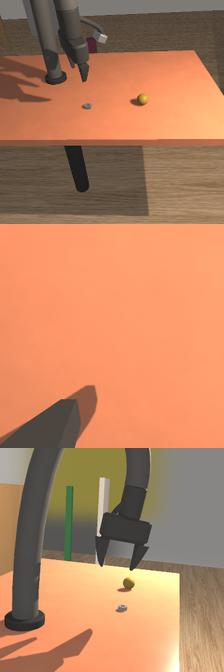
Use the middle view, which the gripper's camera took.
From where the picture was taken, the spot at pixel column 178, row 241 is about 21 centimetres away.
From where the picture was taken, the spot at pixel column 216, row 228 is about 20 centimetres away.
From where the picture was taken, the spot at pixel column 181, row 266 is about 22 centimetres away.
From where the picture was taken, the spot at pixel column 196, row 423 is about 27 centimetres away.
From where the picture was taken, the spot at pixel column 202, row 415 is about 27 centimetres away.
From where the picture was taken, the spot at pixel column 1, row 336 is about 28 centimetres away.
